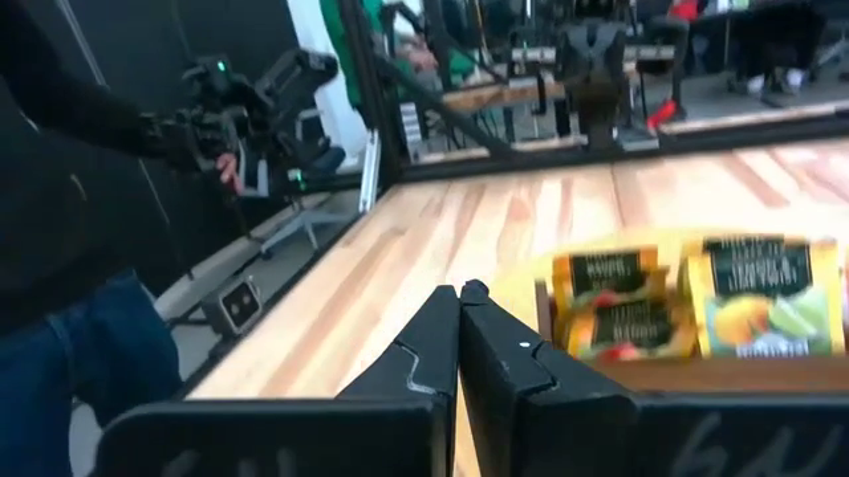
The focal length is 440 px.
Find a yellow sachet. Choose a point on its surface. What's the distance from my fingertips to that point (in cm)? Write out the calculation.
Where the fingertips would meet: pixel (463, 309), depth: about 10.9 cm
Yellow sachet: pixel (767, 296), depth: about 22.0 cm
Forward = object depth - fingertip depth = 22.0 - 10.9 = 11.1 cm
Right of the fingertips: about 16.7 cm
Down from the fingertips: about 1.3 cm
Straight-line distance = sqrt(forward^2 + right^2 + down^2) = sqrt(11.1^2 + 16.7^2 + 1.3^2) = 20.1 cm
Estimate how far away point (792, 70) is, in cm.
339.1
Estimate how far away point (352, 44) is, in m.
0.701
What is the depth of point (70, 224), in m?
0.604
